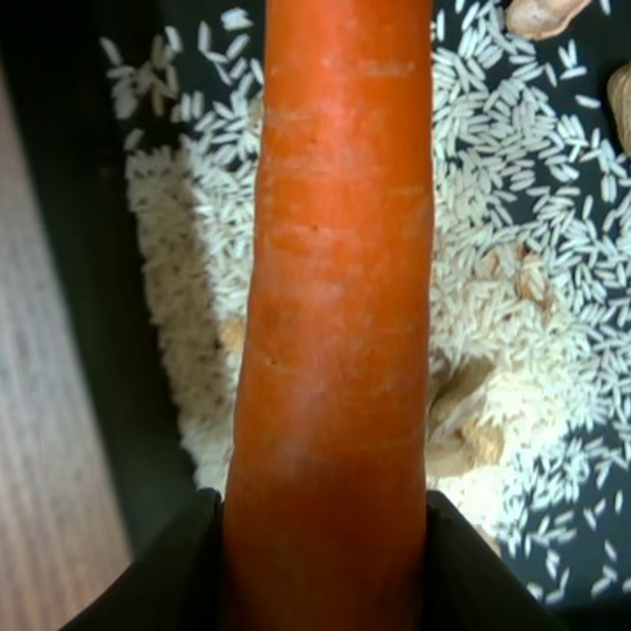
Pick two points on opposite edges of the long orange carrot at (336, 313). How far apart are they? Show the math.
Physical size ≈ 2.6 cm
Endpoints: (249, 312), (427, 316)
Apparent size = √((427 − 249)² + (316 − 312)²) = 178 px
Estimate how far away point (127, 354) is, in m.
0.158
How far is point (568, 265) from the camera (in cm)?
15.9
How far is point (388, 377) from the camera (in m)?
0.077
